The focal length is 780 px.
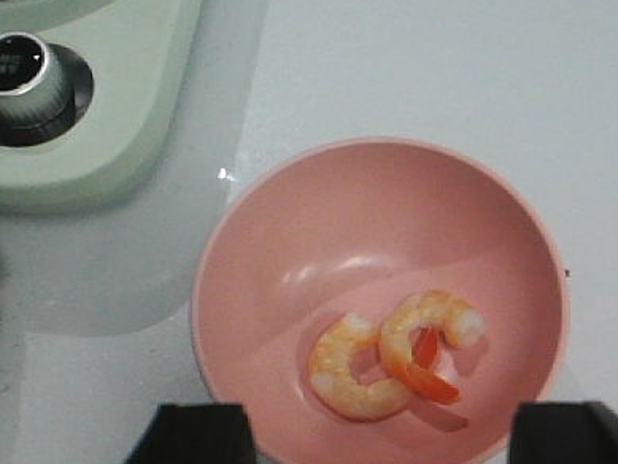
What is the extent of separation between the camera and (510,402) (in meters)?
0.28

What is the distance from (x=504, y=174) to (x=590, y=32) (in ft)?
0.32

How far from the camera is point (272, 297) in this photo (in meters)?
0.32

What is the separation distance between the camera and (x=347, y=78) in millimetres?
399

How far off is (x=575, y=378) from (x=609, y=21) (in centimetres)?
19.4

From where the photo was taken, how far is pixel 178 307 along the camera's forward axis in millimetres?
351

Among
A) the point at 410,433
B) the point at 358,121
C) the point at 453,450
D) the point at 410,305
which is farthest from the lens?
the point at 358,121

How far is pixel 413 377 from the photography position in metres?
0.30

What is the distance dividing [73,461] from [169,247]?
3.94 inches

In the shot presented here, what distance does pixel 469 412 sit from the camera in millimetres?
300

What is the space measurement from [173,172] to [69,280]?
0.07 metres

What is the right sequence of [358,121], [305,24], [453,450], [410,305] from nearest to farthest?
[453,450], [410,305], [358,121], [305,24]

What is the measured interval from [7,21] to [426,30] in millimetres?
199

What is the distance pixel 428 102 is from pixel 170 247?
5.65 inches

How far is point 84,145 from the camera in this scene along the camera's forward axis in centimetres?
32.1

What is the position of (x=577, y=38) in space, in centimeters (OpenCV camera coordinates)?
(13.8, -9.9, 39.7)

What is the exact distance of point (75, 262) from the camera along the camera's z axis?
1.197 feet

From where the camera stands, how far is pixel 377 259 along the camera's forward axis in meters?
0.34

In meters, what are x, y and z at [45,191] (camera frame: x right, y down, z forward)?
(-0.103, -0.016, 0.318)

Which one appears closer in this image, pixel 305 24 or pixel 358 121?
pixel 358 121

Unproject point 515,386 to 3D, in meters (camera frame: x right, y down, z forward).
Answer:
(0.078, 0.059, 0.291)

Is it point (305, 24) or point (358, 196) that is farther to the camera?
point (305, 24)

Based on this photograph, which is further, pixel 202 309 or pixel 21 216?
pixel 21 216
